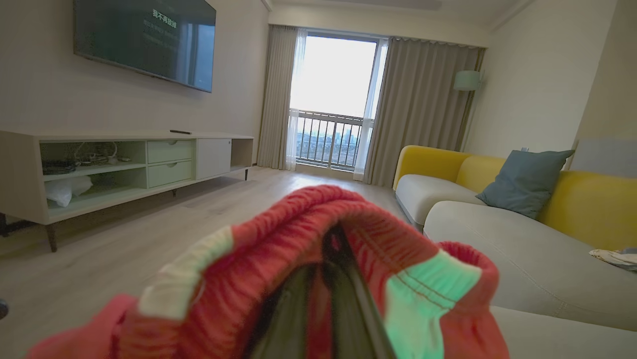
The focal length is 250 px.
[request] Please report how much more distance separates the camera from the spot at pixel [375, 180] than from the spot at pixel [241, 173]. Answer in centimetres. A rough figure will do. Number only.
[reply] 51
